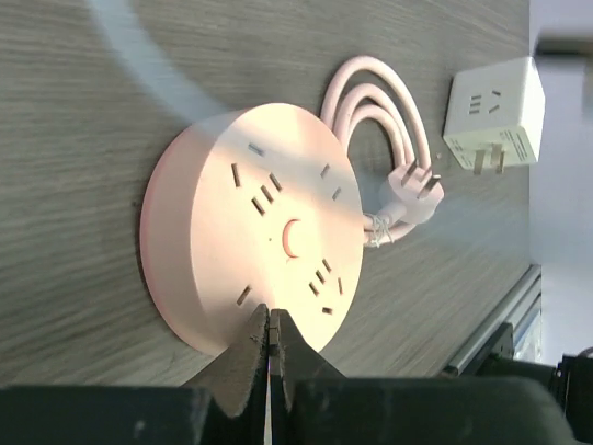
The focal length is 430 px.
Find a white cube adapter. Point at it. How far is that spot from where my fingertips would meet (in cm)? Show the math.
Where the fingertips would meet: at (270, 318), depth ≈ 14.9 cm
White cube adapter: at (494, 110), depth ≈ 31.7 cm
Forward = object depth - fingertip depth = 31.7 - 14.9 = 16.8 cm
Right of the fingertips ≈ 16.3 cm
Down from the fingertips ≈ -13.4 cm
Straight-line distance = √(forward² + right² + down²) = √(16.8² + 16.3² + (-13.4)²) = 27.0 cm
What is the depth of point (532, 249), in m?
0.655
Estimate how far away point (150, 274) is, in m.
0.144
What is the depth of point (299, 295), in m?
0.166
